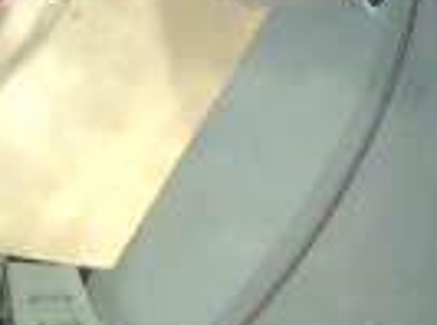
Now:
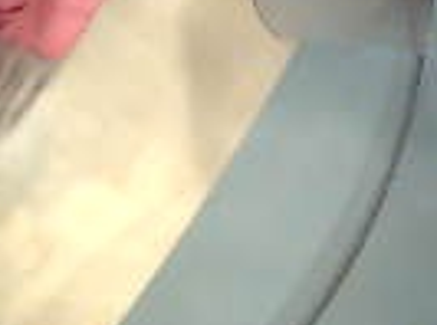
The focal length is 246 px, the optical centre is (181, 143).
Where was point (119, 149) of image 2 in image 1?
[115, 100]
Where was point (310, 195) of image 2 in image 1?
[300, 143]
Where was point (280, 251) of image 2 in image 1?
[272, 194]
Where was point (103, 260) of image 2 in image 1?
[108, 187]
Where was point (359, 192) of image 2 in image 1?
[346, 141]
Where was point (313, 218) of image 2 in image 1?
[302, 164]
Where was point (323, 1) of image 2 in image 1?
out of view
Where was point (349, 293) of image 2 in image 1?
[333, 234]
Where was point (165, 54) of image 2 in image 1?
[145, 25]
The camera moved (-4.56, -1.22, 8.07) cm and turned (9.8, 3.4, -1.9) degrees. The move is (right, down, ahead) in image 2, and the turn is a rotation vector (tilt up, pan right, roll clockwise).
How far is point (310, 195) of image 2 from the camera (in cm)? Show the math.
In image 1: (300, 143)
Lens distortion: too large to triangulate
Depth by eye ≈ 65.7 cm
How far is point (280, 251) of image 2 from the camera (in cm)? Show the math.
In image 1: (272, 194)
Lens distortion: too large to triangulate
Depth by eye ≈ 63.4 cm
